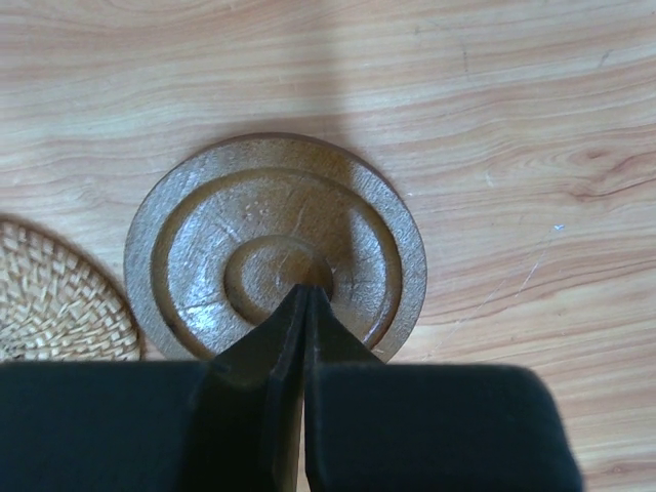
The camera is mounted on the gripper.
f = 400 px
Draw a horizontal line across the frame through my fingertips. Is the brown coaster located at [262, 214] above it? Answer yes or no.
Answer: Yes.
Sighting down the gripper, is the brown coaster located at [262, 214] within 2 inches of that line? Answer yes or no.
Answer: Yes.
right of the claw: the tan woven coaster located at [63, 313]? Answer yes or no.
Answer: No.
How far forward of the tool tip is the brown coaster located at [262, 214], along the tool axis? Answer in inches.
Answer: 0.6
